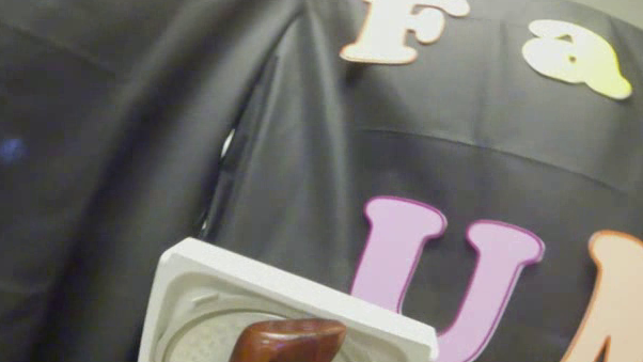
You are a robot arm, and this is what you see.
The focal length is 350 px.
**Question:** What's the camera depth reading for the spot at pixel x=418, y=97?
(1) 14.6 inches (2) 70.7 inches (3) 41.8 inches (4) 24.7 inches
**Answer:** (4) 24.7 inches

**Question:** What's the camera depth reading for the spot at pixel x=342, y=87?
(1) 44.0 inches (2) 28.0 inches (3) 69.2 inches
**Answer:** (2) 28.0 inches

**Question:** What's the camera depth reading for the spot at pixel x=392, y=163?
(1) 23.4 inches (2) 15.9 inches (3) 34.5 inches (4) 50.9 inches
**Answer:** (1) 23.4 inches

**Question:** What's the camera depth reading for the spot at pixel x=376, y=141?
(1) 24.6 inches (2) 49.6 inches
**Answer:** (1) 24.6 inches

**Question:** What's the camera depth reading for the spot at pixel x=140, y=292?
(1) 5.3 inches (2) 8.1 inches (3) 18.2 inches (4) 12.1 inches
**Answer:** (3) 18.2 inches

**Question:** What's the camera depth reading for the spot at pixel x=344, y=177?
(1) 13.9 inches (2) 24.4 inches
**Answer:** (2) 24.4 inches

**Question:** How far away from the viewer does the spot at pixel x=270, y=52 sit?
(1) 29.5 inches (2) 16.8 inches
**Answer:** (1) 29.5 inches

